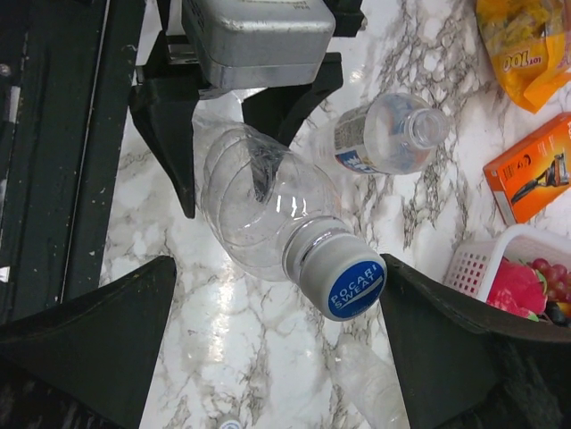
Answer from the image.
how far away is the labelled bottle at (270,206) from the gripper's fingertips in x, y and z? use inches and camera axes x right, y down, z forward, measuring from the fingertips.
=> (0.0, -0.9, -0.1)
